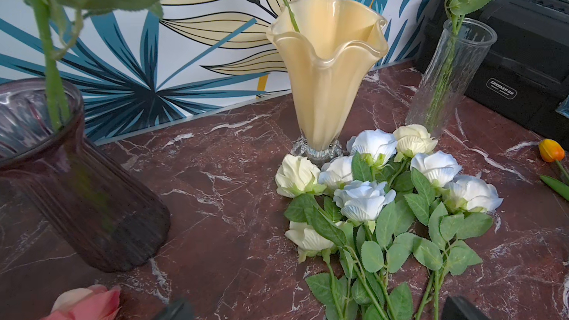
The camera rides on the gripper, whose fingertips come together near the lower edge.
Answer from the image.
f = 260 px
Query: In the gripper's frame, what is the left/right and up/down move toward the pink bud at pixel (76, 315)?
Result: Go 24.7 centimetres to the left and 16.7 centimetres down.
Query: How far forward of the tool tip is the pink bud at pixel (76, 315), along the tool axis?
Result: Close to 11.0 centimetres.
